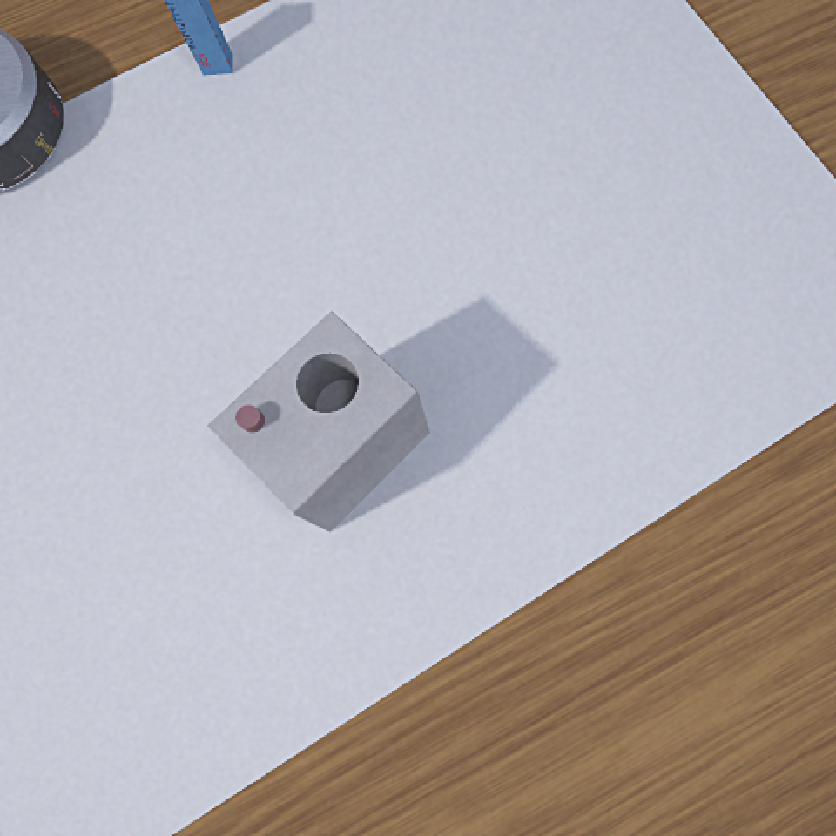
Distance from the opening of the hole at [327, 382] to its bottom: 4cm
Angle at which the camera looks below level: 75 degrees
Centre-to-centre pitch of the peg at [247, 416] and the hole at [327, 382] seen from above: 3cm
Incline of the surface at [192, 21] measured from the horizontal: 90 degrees
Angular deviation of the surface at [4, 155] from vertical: 0 degrees
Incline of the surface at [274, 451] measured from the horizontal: 0 degrees
